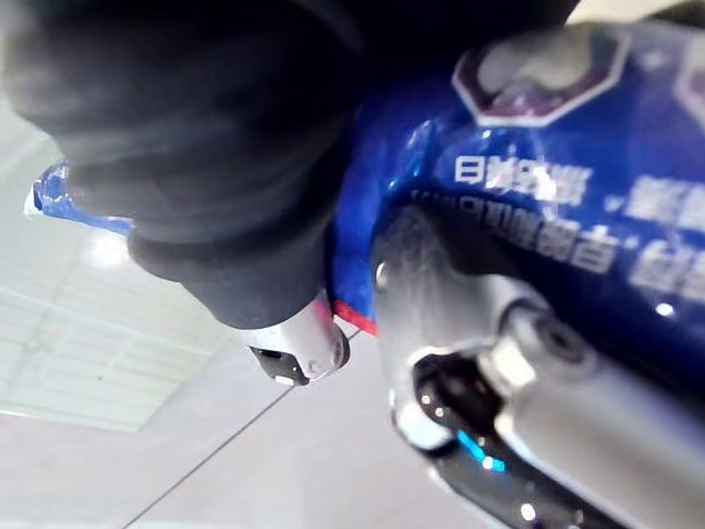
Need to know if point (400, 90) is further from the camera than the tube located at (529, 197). Yep
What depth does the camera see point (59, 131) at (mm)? 64 mm
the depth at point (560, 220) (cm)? 6.7 cm
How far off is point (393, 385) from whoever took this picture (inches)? 2.5 in
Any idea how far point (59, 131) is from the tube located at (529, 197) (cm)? 9.3 cm
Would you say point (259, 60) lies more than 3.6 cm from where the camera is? Yep
